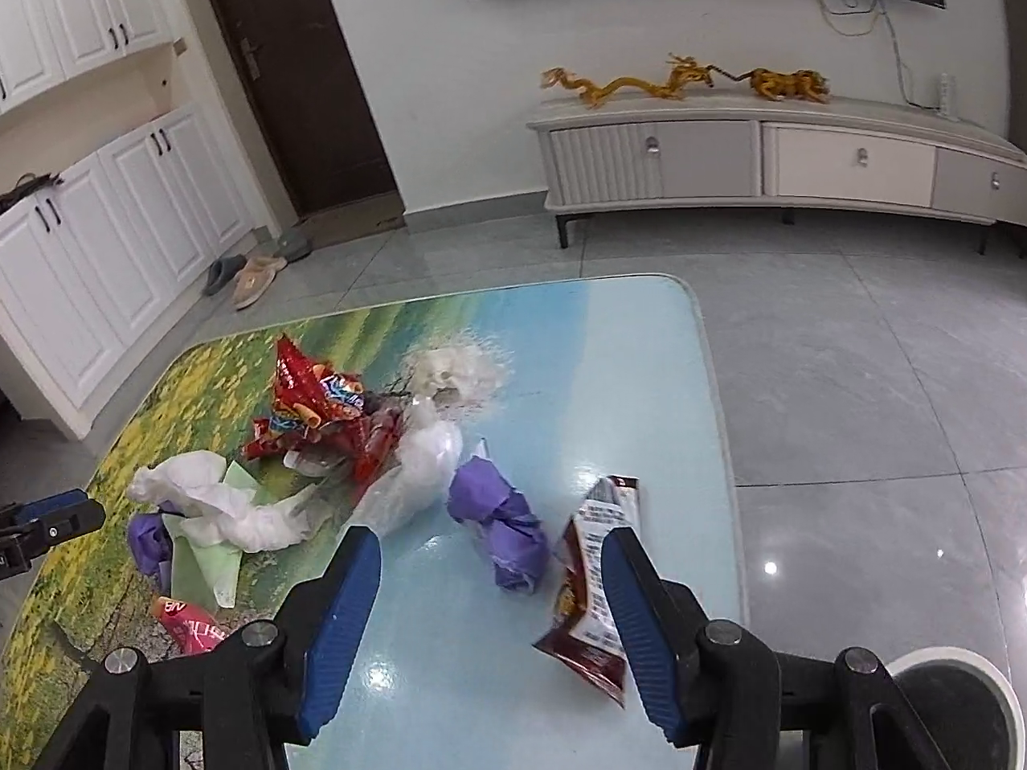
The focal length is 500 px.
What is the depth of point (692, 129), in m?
1.080
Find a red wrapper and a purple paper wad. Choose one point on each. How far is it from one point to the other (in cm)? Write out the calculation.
Red wrapper: pixel (187, 623), depth ≈ 21.5 cm
Purple paper wad: pixel (487, 503), depth ≈ 23.0 cm
Difference in the image plane ≈ 17.9 cm
Depth difference = 23.0 - 21.5 = 1.5 cm
Distance = sqrt(difference in the image plane^2 + depth difference^2) = sqrt(17.9^2 + 1.5^2) = 18.0 cm
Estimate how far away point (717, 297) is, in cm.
110.0
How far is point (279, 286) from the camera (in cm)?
186.7
